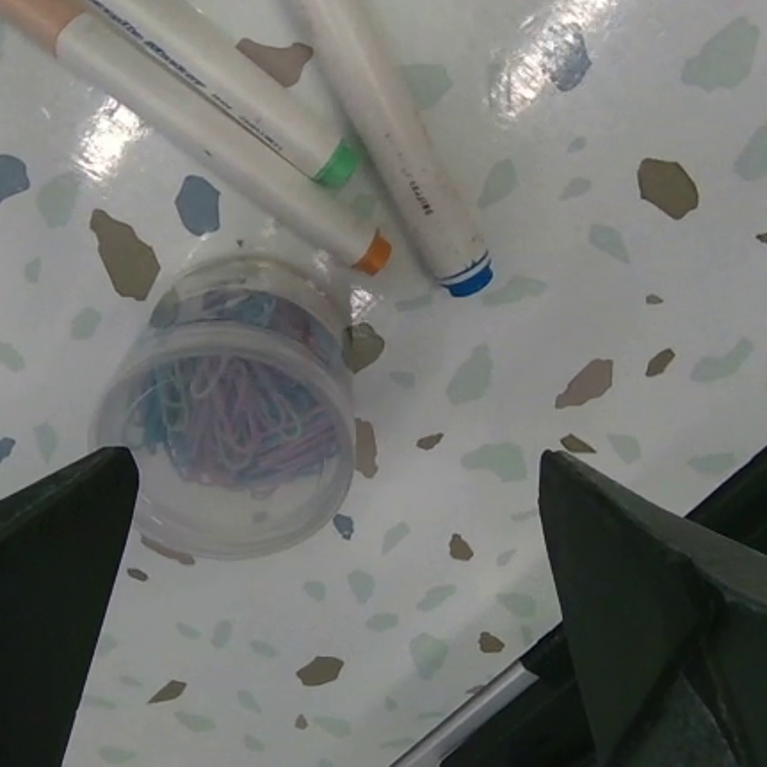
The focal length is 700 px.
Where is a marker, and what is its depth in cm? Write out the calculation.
Position in the image: (54, 18)
Edge pixels: (144, 118), (174, 78)
Size in pixels = sqrt((174 - 144)**2 + (118 - 78)**2) = 50 px
Physical size ~ 1.2 cm
Depth = focal length * physical size / size in pixels = 700 * 1.2 / 50 = 16.8 cm
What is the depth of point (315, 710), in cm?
27.2
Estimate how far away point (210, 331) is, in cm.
14.9
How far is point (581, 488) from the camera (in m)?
0.12
